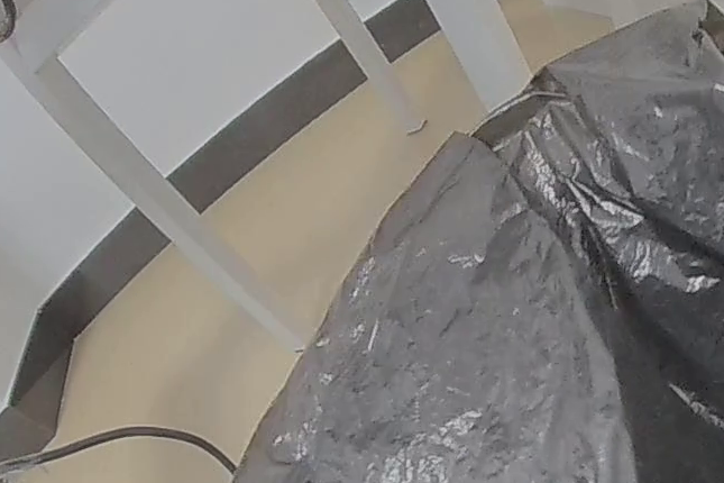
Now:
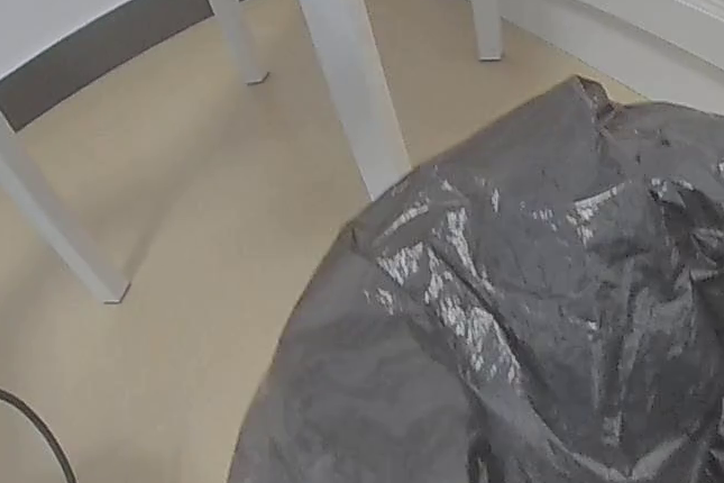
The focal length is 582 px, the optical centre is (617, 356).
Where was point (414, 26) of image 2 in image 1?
[560, 50]
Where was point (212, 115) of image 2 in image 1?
[380, 167]
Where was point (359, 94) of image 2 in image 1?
[512, 96]
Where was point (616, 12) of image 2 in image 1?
out of view
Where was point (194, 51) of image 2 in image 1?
[357, 113]
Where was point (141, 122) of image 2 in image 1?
[315, 185]
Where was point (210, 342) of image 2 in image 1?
hidden
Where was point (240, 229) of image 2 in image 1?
hidden
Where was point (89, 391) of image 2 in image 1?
hidden
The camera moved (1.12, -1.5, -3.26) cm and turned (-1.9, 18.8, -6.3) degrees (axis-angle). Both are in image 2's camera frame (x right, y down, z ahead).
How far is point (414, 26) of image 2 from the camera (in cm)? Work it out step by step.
Same point in image 1: (560, 50)
Lens distortion: too large to triangulate
Depth by eye ~ 71.8 cm
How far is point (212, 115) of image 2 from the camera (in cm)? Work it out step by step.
Same point in image 1: (380, 167)
Lens distortion: too large to triangulate
Depth by eye ~ 61.4 cm
